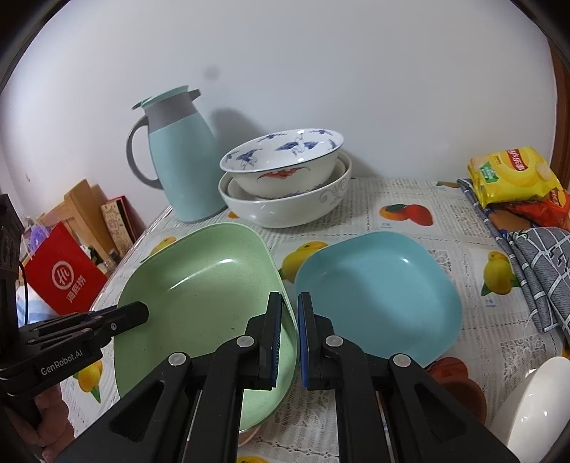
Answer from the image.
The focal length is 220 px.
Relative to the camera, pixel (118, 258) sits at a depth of 20 inches.
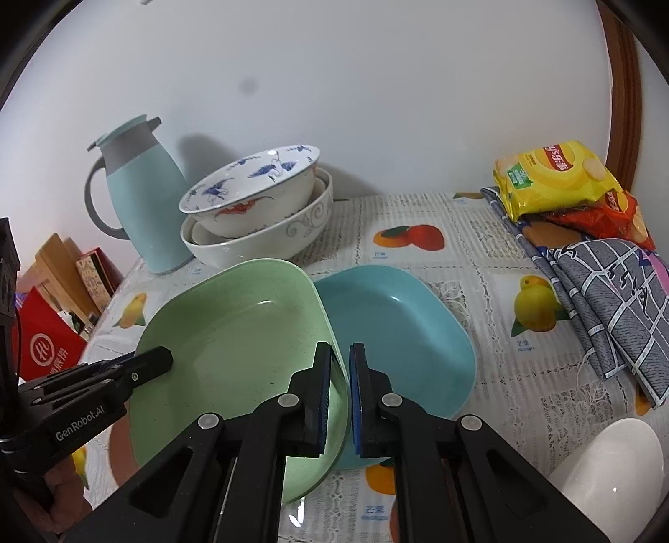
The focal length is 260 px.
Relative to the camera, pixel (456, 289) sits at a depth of 9 inches.
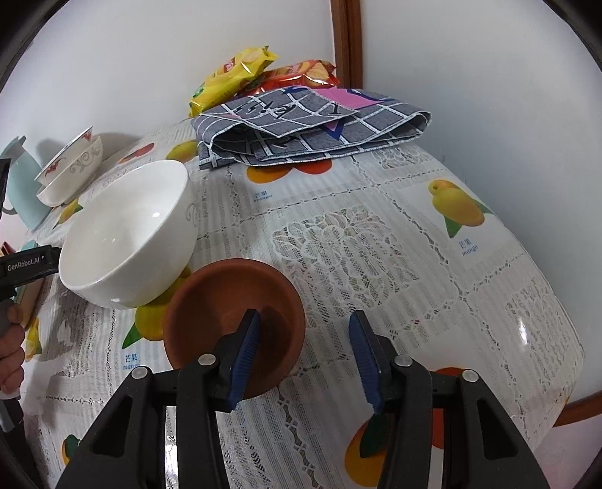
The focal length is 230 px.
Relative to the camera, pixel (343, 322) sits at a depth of 5 inches.
